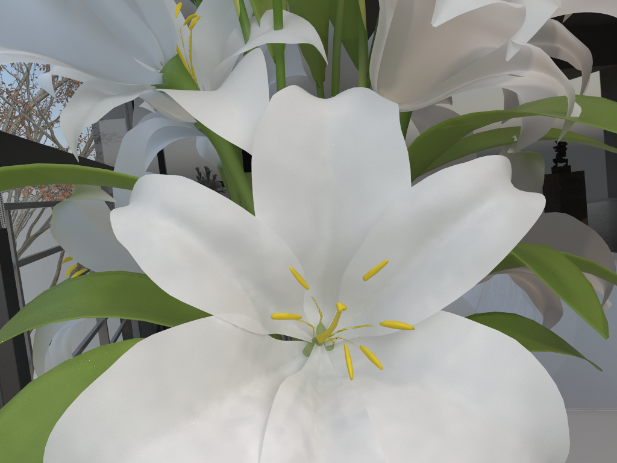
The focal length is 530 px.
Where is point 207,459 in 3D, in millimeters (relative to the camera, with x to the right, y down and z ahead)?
(-37, 85, 194)

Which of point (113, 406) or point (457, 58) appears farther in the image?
point (457, 58)

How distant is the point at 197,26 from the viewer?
35 centimetres

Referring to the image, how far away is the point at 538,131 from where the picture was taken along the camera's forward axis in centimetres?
33

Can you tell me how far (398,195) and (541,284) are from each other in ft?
0.92

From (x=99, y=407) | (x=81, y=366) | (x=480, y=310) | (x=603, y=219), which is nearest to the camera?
(x=99, y=407)

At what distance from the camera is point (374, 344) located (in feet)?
0.85

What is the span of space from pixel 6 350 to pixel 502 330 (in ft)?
2.92

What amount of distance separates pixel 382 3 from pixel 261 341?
0.19 metres

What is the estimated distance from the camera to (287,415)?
21 centimetres

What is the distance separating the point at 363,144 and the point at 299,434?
13 centimetres

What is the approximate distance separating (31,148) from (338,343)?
1.22 metres

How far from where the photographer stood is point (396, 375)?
235mm

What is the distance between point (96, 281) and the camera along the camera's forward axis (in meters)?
0.32

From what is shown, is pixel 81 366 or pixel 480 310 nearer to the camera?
pixel 81 366

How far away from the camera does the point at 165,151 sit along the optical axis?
3.54m

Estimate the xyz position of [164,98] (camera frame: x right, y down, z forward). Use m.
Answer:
(-0.08, -0.07, 0.31)

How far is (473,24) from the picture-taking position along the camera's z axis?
0.23 meters

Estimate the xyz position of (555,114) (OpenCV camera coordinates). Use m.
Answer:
(0.12, -0.05, 0.25)

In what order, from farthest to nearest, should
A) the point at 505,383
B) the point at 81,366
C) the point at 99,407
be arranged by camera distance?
the point at 81,366, the point at 505,383, the point at 99,407

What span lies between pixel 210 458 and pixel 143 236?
3.5 inches

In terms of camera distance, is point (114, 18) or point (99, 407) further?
point (114, 18)

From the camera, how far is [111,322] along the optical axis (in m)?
2.45
